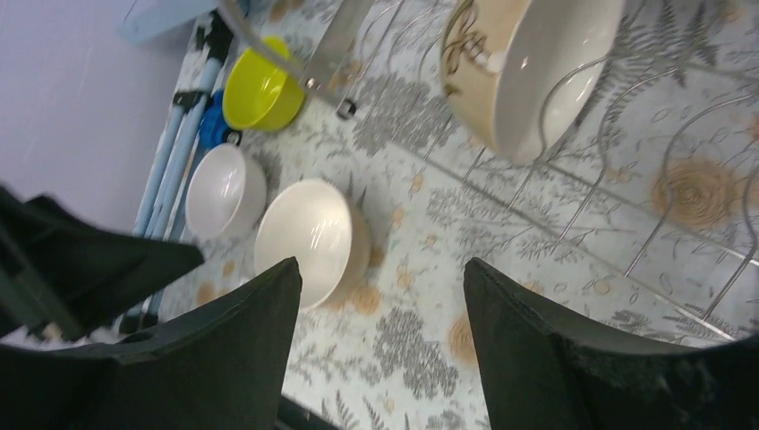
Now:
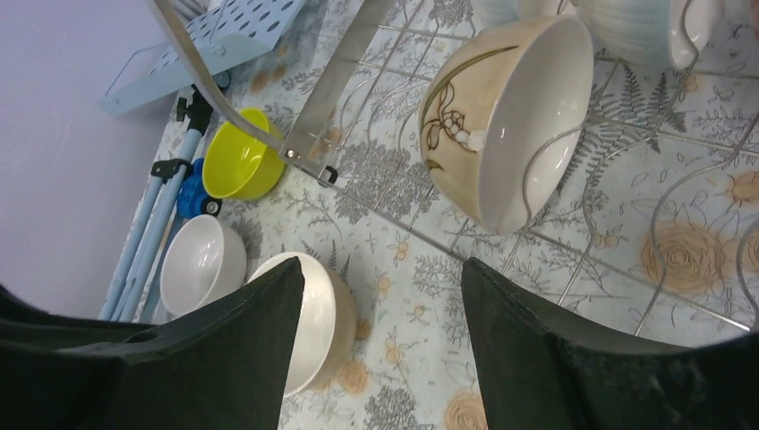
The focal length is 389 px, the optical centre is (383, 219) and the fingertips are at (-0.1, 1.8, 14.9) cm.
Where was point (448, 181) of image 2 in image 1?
[465, 106]
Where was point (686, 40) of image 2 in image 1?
out of view
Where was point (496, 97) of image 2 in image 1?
[519, 15]
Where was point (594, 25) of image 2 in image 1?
out of view
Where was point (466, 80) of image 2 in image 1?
[490, 2]
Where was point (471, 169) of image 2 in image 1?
[488, 93]
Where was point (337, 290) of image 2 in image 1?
[354, 220]
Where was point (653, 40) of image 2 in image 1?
out of view
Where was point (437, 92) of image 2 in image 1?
[459, 14]
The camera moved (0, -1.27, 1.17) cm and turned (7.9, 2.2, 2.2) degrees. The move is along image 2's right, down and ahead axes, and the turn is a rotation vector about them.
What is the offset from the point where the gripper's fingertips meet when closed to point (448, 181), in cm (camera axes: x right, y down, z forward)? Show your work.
Same point in image 1: (465, 106)
Lens distortion: small
With the camera's turn undone = (465, 106) rotated by (-7.9, -2.2, -2.2) degrees = (444, 160)
Shift in y = 160 - 181 = -21 px
Pixels from centre = 160 - 219 = -59 px
Depth = (focal length · move down - pixels from centre · move ahead) / shift = (389 · (-1.27) - (-59) · 1.17) / (-21) = (-494.03 - (-69.03)) / (-21) = -425 / (-21) = 20.2 cm
Right of the camera = (x - centre x) · depth / focal length = (448 - 383) · 20.2 / 389 = 3.4 cm
Down from the camera = (y - centre y) · depth / focal length = (181 - 219) · 20.2 / 389 = -2.0 cm
From the fingertips = (right, down, depth) - fingertips = (3.4, -2.0, 20.2) - (-0.1, 1.8, 14.9) = (3.5, -3.8, 5.3) cm
Would closing now pinch that exact spot? no
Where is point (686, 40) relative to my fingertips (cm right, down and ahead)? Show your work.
Same point in image 1: out of view, so can't triangulate
Depth ≈ 21.6 cm
Right of the camera ≈ 17.1 cm
Down from the camera ≈ -10.1 cm
From the fingertips = (right, down, depth) - fingertips = (17.1, -10.1, 21.6) - (-0.1, 1.8, 14.9) = (17.2, -11.9, 6.7) cm
Would closing now pinch that exact spot? no
